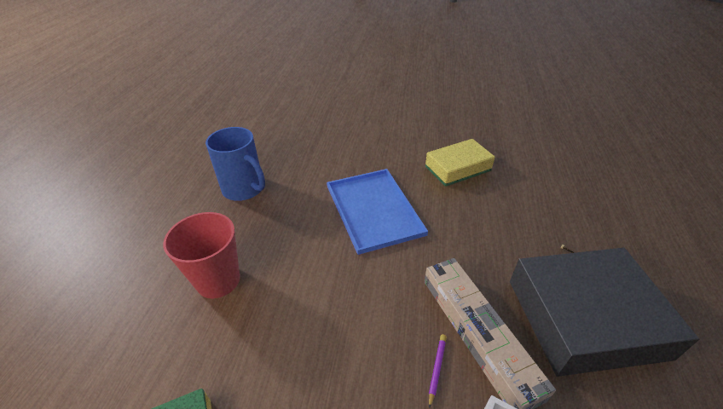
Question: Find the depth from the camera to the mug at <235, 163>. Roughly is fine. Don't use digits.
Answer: Six hundred fifty millimetres

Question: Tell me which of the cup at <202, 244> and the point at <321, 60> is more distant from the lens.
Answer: The point at <321, 60>

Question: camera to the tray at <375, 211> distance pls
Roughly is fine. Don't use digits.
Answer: Six hundred seventy-four millimetres

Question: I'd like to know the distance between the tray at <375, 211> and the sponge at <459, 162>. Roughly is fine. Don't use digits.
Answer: One hundred eighty-seven millimetres

